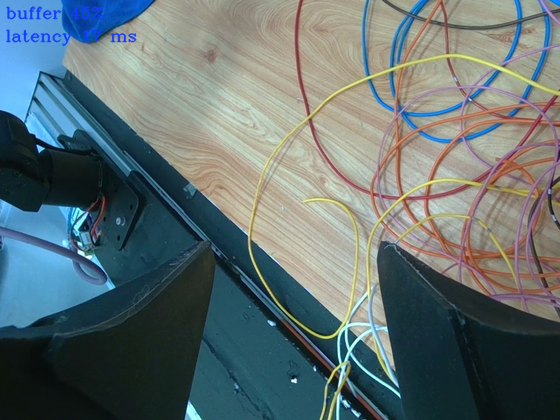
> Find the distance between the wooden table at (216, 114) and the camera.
About 35.7cm
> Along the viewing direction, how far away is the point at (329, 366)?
About 26.5cm
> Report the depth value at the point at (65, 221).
About 53.6cm
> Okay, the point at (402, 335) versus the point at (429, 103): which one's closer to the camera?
The point at (402, 335)
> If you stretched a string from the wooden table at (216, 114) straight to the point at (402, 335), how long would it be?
About 29.3cm
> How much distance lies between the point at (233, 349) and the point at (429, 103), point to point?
About 24.0cm
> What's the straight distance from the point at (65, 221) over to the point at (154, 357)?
About 52.1cm
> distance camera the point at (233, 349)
About 31.4cm
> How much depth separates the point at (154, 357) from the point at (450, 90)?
About 13.1cm
